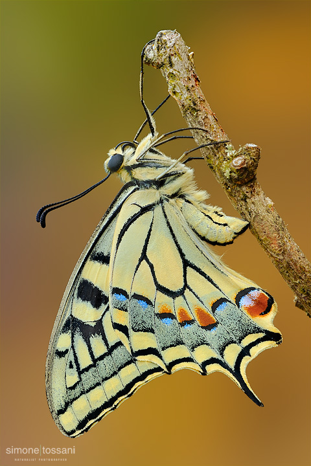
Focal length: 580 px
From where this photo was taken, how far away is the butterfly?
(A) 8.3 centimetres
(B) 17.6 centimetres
(A) 8.3 centimetres
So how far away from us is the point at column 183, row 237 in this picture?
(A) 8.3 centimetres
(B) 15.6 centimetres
(A) 8.3 centimetres
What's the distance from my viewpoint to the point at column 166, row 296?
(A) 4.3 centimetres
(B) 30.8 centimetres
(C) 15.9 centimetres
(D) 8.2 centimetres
(D) 8.2 centimetres
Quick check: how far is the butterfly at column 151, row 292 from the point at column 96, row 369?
1.4 centimetres
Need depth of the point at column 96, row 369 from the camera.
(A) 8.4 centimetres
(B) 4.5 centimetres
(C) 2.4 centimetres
(A) 8.4 centimetres
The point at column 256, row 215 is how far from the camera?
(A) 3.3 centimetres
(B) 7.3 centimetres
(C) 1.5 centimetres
(B) 7.3 centimetres
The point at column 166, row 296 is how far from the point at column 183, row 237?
0.9 centimetres
